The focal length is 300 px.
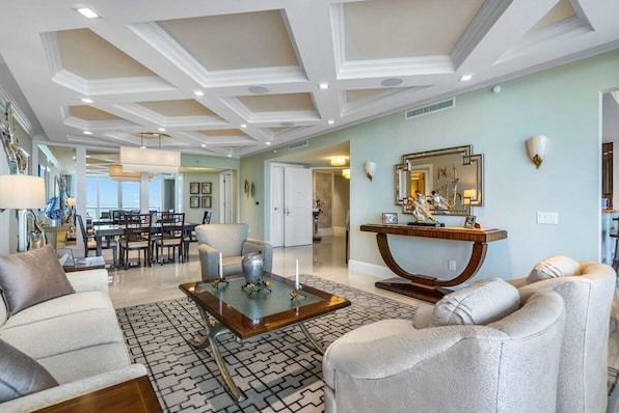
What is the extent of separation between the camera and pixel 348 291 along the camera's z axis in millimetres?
3970

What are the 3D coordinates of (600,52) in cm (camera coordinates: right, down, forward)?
(268, -142, 271)

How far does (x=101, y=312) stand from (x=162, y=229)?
378 cm

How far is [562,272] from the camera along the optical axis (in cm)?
157

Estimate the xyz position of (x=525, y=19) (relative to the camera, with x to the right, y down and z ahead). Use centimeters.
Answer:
(162, -140, 221)

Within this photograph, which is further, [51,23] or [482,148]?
[482,148]

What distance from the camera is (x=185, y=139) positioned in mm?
6420

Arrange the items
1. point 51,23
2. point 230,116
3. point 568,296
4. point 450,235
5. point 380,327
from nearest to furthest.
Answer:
point 568,296 → point 380,327 → point 51,23 → point 450,235 → point 230,116

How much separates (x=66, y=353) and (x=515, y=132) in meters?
4.27

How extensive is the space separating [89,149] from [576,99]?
8.79m

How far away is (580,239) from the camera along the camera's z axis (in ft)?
9.48

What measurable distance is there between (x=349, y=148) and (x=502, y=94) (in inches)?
110

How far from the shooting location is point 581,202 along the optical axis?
9.46 feet

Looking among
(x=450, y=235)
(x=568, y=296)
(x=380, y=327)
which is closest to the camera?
(x=568, y=296)

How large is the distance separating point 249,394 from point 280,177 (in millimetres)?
6406

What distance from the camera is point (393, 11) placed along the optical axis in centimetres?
235

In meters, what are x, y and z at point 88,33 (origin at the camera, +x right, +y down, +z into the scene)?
(-1.93, -1.51, 2.65)

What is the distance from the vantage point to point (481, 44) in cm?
255

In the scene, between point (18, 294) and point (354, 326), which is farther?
point (354, 326)

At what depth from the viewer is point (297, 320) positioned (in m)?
1.84

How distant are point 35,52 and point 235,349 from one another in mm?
3112

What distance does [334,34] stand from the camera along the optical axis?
2.53m

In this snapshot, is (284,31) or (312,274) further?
(312,274)
